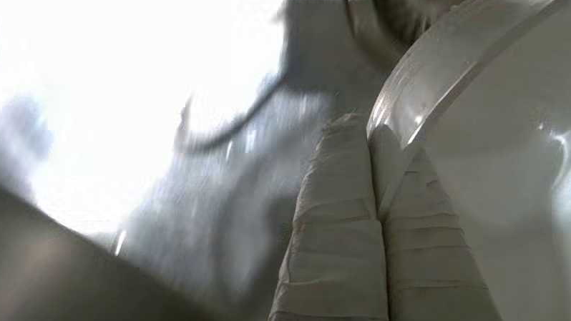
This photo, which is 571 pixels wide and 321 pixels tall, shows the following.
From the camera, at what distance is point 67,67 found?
1.005 feet

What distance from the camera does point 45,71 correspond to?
0.308 meters

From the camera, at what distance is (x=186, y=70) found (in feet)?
1.005

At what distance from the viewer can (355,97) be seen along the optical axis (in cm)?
30.6

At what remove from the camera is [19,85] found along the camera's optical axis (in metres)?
0.311

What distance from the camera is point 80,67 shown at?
30.6cm

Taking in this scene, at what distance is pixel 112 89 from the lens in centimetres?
31.0

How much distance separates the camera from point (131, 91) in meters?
0.311

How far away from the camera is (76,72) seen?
1.008ft

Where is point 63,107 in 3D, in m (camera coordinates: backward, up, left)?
(-0.315, 0.035, 0.145)
